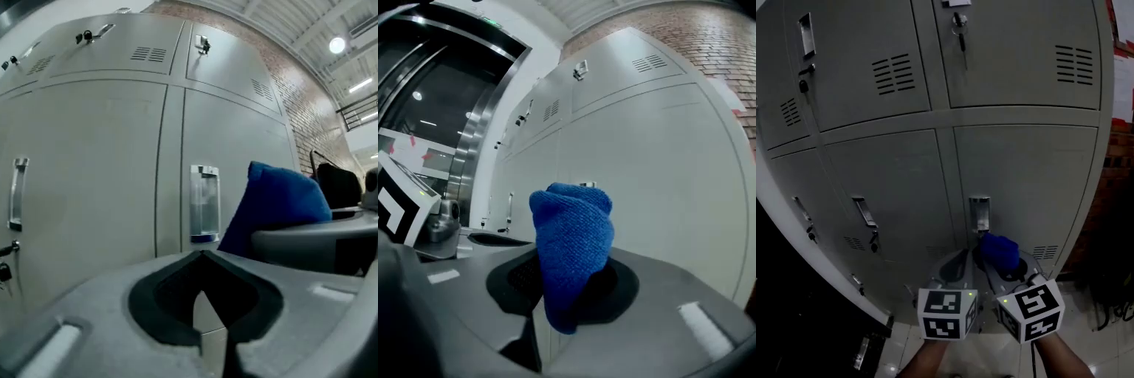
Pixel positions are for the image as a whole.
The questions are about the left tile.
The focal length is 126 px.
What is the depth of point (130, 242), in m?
0.134
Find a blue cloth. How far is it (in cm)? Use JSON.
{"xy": [277, 207], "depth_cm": 8.4}
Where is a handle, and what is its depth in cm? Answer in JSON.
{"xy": [204, 203], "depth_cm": 17.2}
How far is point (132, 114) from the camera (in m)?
0.153
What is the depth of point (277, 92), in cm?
29.9
